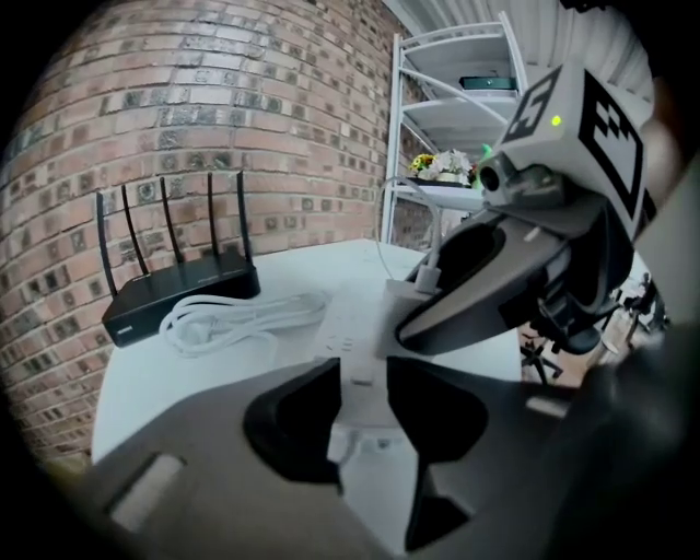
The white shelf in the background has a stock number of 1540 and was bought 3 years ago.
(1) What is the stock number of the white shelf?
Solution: The stock number of the white shelf is 1540.
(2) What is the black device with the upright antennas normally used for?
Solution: Providing Wi-Fi internet access
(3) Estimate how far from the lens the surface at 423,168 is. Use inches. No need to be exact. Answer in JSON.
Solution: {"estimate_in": 25}
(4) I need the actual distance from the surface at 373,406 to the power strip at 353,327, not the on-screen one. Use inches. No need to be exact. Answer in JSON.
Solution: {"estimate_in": 3}
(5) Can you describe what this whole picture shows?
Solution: Two grippers are working over a white table that holds a black router and a white power strip with a coiled cord. A brick-patterned wall runs behind the table. A white shelf with flowers on it stands in the background.
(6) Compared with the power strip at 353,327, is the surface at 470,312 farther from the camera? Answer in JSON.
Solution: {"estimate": false}
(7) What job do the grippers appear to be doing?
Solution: They seem to be plugging a white charger into a power strip or unplugging it.
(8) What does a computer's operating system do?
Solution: It manages the computer's hardware and lets other programs run on it.
